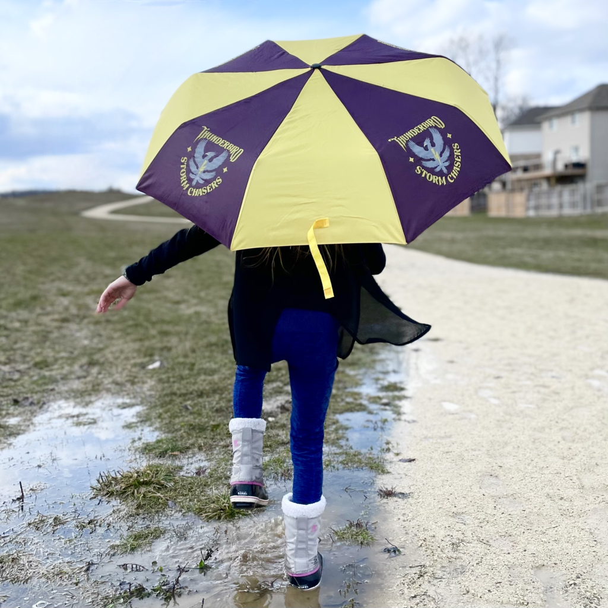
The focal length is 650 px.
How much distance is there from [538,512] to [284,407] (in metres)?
1.98

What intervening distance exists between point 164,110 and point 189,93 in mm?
148

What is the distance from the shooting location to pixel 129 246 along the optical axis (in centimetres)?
1554

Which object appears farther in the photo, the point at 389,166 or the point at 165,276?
the point at 165,276

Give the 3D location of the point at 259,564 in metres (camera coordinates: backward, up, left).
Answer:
(-2.65, -1.06, 0.18)

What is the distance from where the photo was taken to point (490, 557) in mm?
2717

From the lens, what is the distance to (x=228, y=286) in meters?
10.6

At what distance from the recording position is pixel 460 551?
2.77 m

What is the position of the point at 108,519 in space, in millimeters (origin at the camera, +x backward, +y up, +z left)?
(-2992, -988, 893)

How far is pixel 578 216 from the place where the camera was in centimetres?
3177

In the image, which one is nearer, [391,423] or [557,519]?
[557,519]

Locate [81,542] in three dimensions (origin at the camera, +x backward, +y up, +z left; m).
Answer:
(-2.80, -1.02, 0.95)

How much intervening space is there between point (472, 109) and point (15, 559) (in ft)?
8.39

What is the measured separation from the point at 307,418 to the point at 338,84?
124 centimetres

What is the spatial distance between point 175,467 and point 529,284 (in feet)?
28.0

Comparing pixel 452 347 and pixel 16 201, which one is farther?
pixel 16 201

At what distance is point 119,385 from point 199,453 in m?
1.77

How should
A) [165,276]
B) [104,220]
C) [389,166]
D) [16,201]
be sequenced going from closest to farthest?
[389,166]
[165,276]
[104,220]
[16,201]

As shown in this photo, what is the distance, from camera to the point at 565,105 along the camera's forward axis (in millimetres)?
48031

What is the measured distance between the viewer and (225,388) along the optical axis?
16.8 ft

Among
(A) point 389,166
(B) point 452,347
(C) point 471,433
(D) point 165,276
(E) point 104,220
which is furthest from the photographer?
(E) point 104,220

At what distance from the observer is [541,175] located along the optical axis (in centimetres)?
4419

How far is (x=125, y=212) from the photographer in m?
32.4
